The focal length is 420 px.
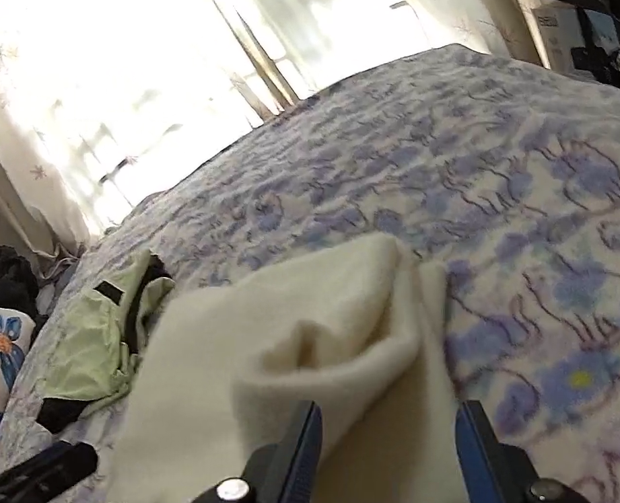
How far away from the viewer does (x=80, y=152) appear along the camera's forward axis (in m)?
1.40

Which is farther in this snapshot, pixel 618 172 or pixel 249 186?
pixel 249 186

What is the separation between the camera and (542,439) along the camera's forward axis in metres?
0.19

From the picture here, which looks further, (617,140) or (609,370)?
(617,140)

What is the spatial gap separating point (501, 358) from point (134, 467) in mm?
294

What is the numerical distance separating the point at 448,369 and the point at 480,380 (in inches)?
1.18

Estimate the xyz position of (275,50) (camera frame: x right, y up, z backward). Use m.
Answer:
(-0.138, 0.666, -1.257)

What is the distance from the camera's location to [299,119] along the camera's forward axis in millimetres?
1098

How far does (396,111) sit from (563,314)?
1.894 feet

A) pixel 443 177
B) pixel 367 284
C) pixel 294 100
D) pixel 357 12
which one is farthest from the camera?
pixel 294 100

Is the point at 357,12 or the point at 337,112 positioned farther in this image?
the point at 357,12

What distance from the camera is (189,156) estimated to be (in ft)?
4.78

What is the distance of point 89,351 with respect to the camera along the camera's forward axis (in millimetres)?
625

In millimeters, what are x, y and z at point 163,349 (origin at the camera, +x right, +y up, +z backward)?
(-144, -89, -372)

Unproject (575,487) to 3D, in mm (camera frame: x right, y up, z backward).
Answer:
(132, -119, -152)

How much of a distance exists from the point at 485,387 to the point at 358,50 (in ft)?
4.14

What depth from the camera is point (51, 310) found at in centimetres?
123.5

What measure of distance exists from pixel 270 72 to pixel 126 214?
0.79 metres

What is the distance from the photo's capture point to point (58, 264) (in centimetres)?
145.0

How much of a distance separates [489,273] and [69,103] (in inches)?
61.85

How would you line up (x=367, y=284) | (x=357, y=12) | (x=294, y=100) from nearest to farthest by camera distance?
(x=367, y=284) < (x=357, y=12) < (x=294, y=100)

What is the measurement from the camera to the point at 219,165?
118.2 centimetres

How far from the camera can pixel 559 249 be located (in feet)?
0.96
